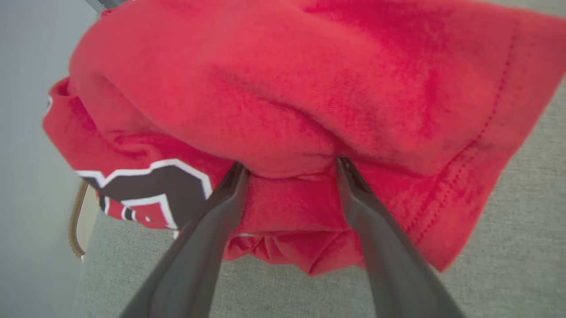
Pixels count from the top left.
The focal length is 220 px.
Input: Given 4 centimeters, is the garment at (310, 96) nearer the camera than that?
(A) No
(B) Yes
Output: A
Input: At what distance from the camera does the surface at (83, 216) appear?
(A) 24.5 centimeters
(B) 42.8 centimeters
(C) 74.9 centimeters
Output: B
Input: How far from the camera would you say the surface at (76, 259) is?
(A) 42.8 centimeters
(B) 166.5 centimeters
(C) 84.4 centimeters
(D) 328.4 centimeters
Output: A
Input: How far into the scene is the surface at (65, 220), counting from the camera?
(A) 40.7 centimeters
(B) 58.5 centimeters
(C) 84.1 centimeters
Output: A
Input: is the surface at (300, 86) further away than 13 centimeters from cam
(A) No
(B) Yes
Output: A
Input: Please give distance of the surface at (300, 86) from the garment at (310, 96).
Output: 0.5 centimeters
